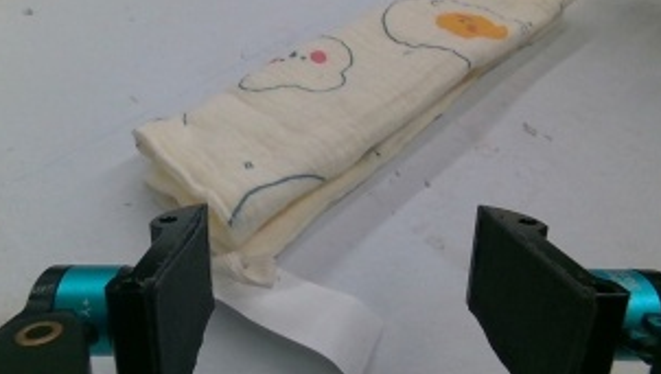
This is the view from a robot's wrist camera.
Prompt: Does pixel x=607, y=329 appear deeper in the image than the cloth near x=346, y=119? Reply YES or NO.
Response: NO.

